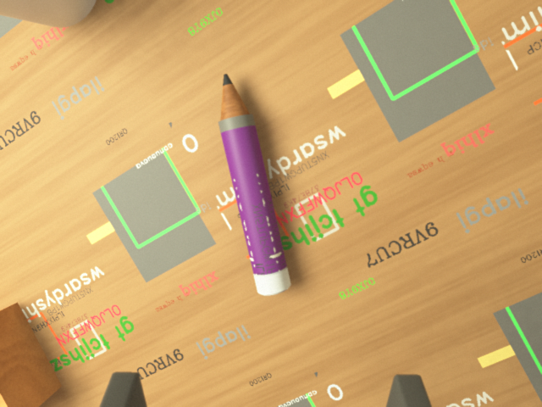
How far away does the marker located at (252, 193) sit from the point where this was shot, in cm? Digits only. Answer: 20
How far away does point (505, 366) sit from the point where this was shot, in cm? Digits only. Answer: 21
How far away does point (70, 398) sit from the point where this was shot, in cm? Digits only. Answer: 26
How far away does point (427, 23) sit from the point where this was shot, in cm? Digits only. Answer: 19
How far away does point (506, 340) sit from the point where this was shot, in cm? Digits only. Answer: 21
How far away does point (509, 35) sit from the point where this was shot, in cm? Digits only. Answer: 19
